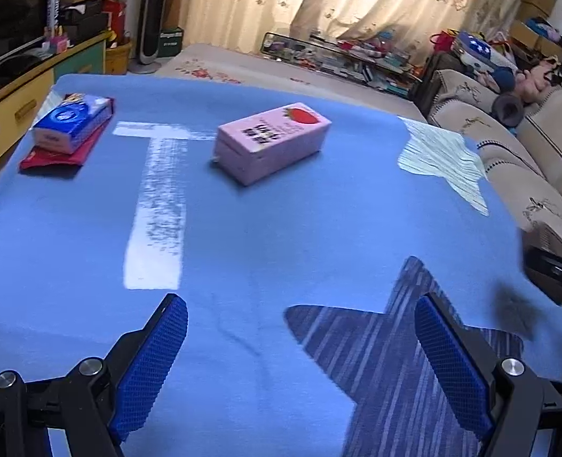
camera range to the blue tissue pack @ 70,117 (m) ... 0.25
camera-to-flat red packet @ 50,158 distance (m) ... 0.25
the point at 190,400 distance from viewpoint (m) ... 0.16
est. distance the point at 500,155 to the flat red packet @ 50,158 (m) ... 1.70
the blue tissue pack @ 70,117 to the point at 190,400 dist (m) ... 0.26
